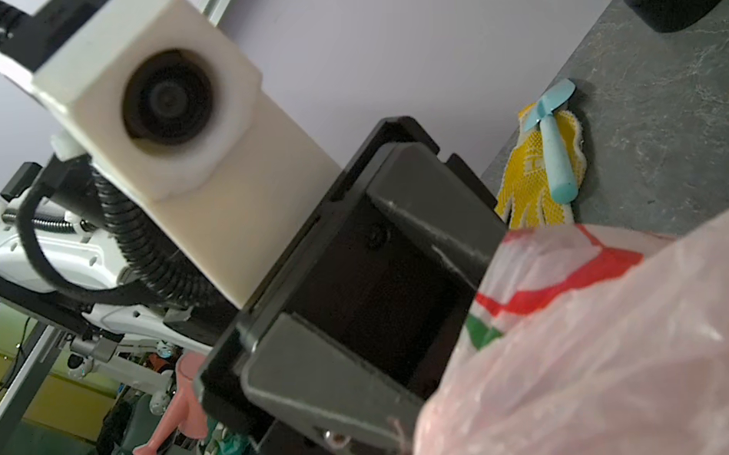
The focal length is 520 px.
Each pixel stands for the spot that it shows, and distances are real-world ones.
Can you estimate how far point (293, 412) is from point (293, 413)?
2 millimeters
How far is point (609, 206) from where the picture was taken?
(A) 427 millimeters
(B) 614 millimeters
A
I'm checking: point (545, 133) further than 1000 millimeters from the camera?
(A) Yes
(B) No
B
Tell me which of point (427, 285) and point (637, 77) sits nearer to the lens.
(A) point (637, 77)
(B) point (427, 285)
B
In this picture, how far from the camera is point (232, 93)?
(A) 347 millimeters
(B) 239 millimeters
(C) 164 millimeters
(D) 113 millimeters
D
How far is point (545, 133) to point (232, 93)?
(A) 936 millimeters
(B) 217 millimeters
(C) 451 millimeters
C
